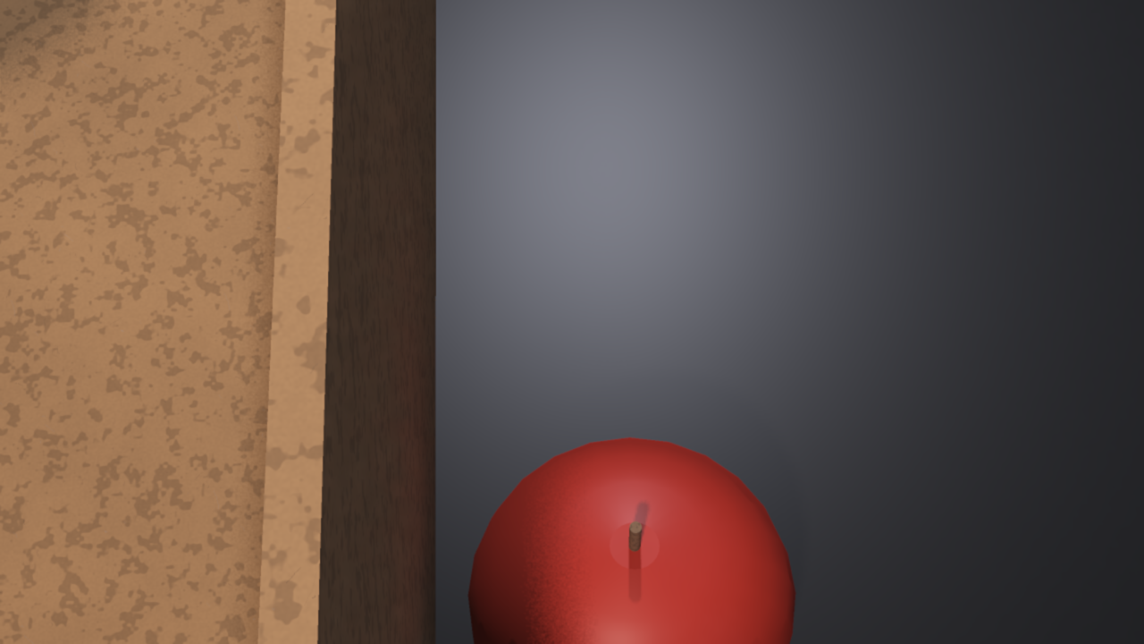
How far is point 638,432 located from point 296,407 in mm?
246

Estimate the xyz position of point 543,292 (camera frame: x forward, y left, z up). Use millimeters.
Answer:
(522, 7, 8)

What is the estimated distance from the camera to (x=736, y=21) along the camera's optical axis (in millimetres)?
561

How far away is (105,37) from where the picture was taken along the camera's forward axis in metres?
0.557

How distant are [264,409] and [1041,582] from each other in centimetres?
19.4

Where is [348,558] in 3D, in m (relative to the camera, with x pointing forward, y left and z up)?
(0.287, 0.032, -0.034)

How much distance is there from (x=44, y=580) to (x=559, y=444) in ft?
0.421

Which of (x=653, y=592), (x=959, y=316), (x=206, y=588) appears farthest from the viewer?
(x=959, y=316)

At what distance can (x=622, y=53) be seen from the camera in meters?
0.557

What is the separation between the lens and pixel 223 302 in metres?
0.518

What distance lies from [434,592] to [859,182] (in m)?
0.159

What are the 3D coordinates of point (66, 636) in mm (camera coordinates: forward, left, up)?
(476, 119, -74)

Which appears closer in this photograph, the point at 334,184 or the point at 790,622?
the point at 334,184

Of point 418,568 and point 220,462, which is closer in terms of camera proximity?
point 418,568

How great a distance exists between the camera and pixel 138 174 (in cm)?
53.6

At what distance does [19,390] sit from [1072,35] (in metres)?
0.298

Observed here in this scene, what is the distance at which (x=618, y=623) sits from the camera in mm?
413

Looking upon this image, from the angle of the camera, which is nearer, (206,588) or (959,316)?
(206,588)

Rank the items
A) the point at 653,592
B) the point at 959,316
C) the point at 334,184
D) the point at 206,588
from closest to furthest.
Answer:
1. the point at 334,184
2. the point at 653,592
3. the point at 206,588
4. the point at 959,316

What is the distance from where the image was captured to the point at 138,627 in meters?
0.477

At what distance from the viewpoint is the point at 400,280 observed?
1.321 ft

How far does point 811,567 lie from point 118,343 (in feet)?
0.599

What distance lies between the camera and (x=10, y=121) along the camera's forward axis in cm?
54.4
